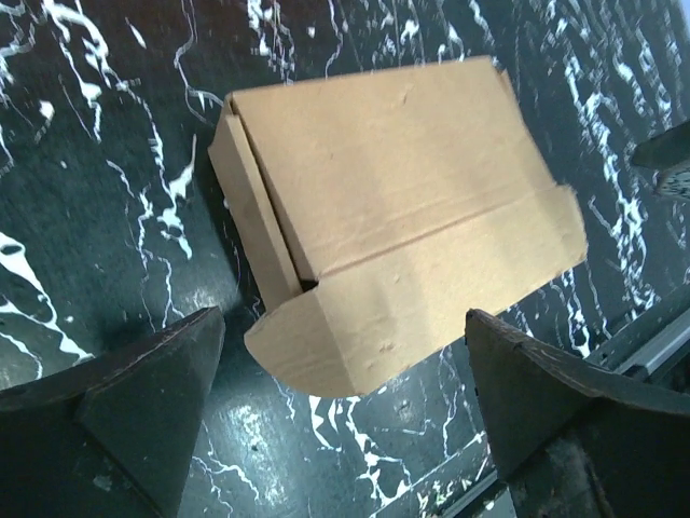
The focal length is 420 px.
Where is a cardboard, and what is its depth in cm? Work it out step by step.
Position in the image: (399, 189)
Edges: (374, 73), (427, 354)
Apparent size = √((427 − 374)² + (354 − 73)²) = 286 px
True size ≈ 14.3 cm
Depth = focal length × true size / apparent size = 420 × 14.3 / 286 = 21.0 cm
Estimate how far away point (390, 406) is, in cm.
25.8
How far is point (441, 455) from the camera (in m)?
0.272
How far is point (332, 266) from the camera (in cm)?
17.7
